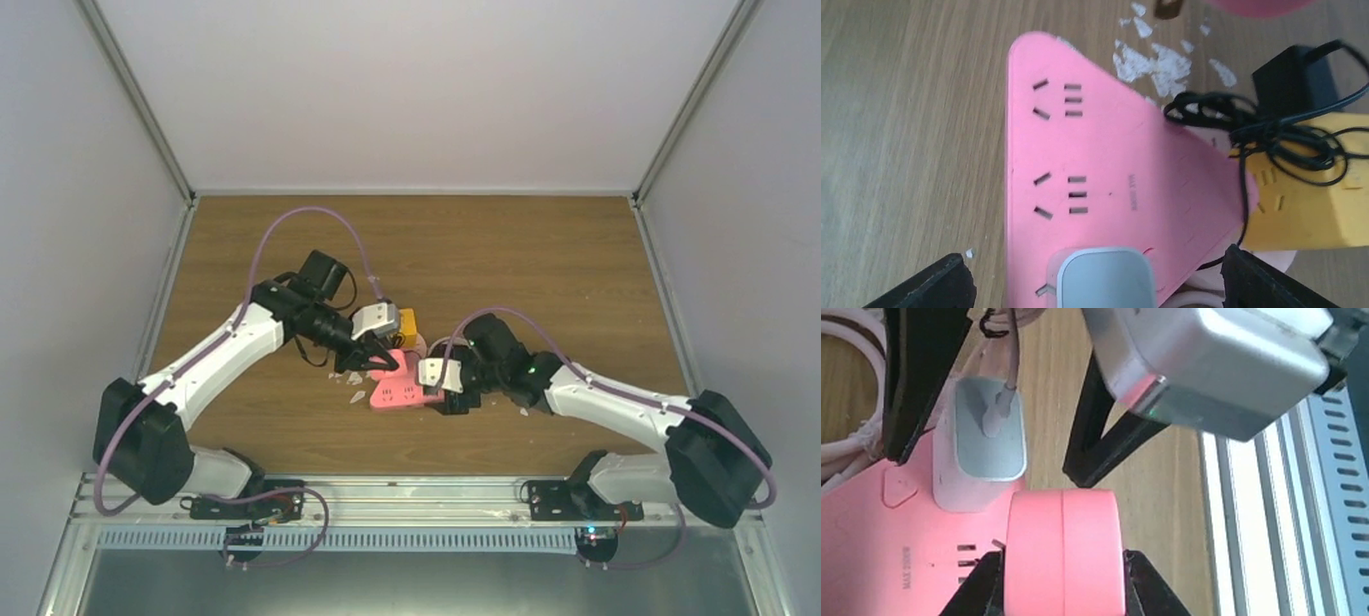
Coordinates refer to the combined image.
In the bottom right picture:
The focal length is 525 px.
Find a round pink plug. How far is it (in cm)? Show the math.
Location: (1063, 579)
Opposite edges: (1005, 600), (1124, 600)
Apparent size = 1124 − 1005 = 119 px
True size ≈ 1.6 cm
Depth = focal length × true size / apparent size = 525 × 1.6 / 119 = 7.1 cm
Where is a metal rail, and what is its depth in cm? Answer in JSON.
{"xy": [1332, 579], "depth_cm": 31.9}
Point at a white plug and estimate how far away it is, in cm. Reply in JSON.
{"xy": [983, 447], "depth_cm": 18.8}
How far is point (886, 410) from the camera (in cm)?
16.5
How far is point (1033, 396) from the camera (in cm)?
31.4
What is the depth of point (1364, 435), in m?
0.38
